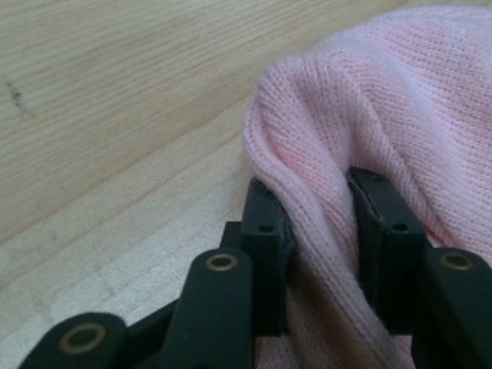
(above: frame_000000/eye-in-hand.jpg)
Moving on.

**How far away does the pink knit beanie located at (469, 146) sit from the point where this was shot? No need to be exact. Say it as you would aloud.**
ten centimetres

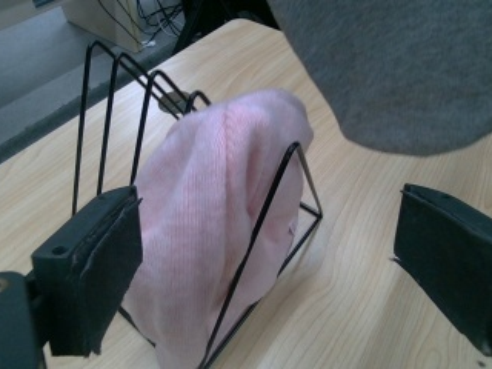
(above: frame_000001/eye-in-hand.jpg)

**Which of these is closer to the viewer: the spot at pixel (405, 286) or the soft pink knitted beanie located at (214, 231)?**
the soft pink knitted beanie located at (214, 231)

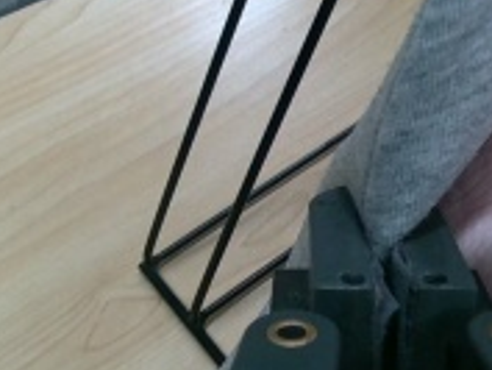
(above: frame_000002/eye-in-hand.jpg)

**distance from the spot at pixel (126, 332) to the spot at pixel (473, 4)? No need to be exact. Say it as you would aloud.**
seventeen centimetres

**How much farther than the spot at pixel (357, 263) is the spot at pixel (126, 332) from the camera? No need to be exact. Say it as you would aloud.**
fourteen centimetres

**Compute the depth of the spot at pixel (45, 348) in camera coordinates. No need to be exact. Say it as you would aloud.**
twenty-two centimetres

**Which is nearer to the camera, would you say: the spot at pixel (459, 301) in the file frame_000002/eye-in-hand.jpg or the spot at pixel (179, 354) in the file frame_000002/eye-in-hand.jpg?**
the spot at pixel (459, 301) in the file frame_000002/eye-in-hand.jpg

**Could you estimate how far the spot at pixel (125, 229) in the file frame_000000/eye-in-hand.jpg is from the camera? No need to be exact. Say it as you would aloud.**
twelve centimetres

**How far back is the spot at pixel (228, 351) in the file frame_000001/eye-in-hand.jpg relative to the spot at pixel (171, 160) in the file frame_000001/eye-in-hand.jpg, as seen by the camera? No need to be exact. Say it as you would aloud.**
eleven centimetres

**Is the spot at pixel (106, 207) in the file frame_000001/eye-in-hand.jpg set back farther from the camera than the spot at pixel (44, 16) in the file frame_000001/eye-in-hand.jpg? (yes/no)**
no

